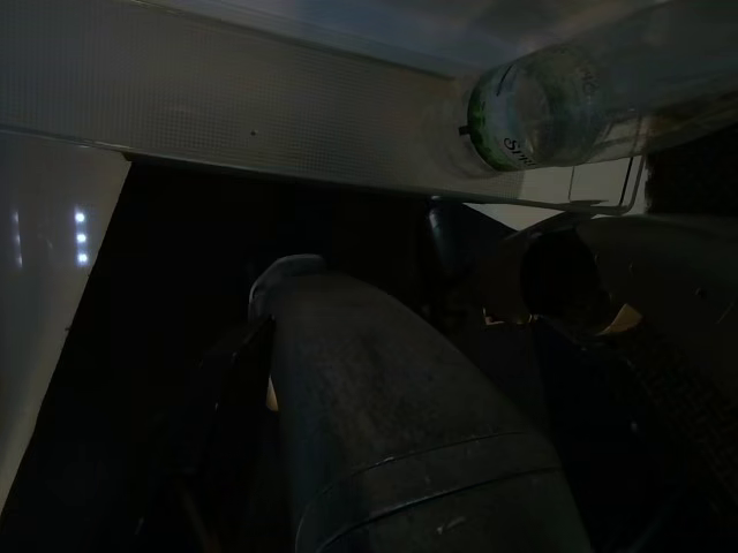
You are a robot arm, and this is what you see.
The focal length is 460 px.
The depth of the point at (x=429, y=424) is 0.103 m.
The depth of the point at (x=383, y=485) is 0.090 m.
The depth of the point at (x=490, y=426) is 0.101 m.
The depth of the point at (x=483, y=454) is 0.095 m.
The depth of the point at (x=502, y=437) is 0.098 m.
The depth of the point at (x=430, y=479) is 0.090 m.
